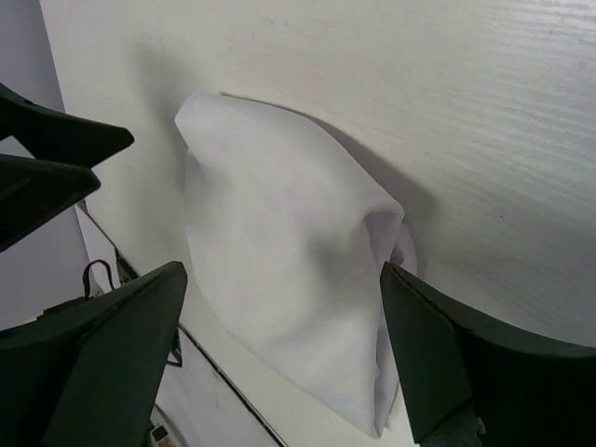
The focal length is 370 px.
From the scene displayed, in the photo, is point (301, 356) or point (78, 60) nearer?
point (301, 356)

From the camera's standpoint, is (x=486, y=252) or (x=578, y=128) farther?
(x=486, y=252)

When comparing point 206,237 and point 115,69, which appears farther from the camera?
point 115,69

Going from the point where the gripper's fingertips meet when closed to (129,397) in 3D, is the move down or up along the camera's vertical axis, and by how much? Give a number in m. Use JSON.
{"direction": "down", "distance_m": 0.030}

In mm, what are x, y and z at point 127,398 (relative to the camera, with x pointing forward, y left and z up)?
(99, 47, -46)

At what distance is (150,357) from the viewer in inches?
4.47

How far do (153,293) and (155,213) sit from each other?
0.40 meters

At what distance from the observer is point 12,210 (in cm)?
21.5

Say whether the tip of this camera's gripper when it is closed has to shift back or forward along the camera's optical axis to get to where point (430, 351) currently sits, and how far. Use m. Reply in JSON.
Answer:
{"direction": "back", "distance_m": 0.054}

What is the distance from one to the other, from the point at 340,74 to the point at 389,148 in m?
0.05

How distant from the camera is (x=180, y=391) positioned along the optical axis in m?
0.69

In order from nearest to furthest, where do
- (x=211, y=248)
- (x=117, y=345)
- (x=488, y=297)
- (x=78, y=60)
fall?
(x=117, y=345) → (x=488, y=297) → (x=211, y=248) → (x=78, y=60)

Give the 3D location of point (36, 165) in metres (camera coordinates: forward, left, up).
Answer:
(0.209, 0.152, 0.037)

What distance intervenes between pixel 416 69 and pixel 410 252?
96 millimetres

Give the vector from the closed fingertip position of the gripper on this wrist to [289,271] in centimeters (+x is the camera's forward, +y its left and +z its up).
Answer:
(8.6, 0.0, -1.1)

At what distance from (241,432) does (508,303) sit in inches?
17.89

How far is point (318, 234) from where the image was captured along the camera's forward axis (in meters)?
0.20

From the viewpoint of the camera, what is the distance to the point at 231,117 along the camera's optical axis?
24.7 centimetres

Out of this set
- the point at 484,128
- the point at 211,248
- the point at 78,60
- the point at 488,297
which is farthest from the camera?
the point at 78,60

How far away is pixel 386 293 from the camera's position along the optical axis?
0.463ft

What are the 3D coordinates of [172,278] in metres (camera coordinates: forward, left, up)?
(0.133, 0.046, -0.018)

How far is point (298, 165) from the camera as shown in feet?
0.68

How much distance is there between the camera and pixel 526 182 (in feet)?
0.52

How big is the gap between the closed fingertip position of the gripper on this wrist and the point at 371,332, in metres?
0.10

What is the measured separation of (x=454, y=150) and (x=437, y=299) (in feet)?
0.34

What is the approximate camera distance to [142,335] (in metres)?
0.11

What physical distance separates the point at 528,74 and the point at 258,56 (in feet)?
0.56
